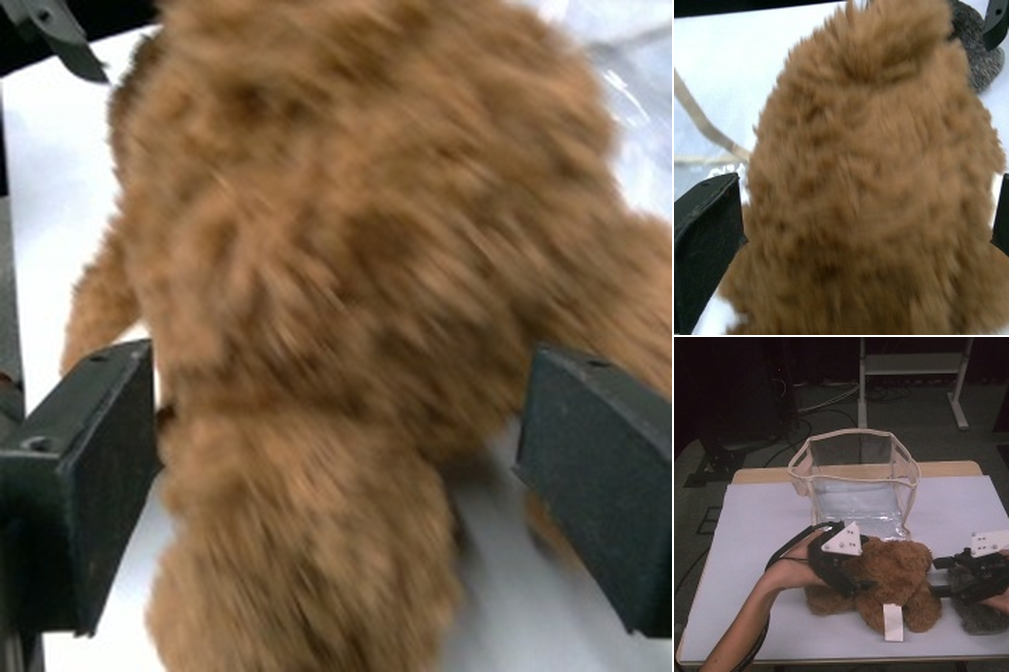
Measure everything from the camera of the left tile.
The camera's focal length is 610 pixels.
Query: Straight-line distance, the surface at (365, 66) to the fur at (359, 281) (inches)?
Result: 2.0 inches.
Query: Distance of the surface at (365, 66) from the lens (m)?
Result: 0.142 meters.
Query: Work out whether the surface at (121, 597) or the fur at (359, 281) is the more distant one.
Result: The surface at (121, 597).
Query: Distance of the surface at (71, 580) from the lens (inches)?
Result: 2.6 inches.
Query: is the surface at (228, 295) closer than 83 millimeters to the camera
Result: Nope.
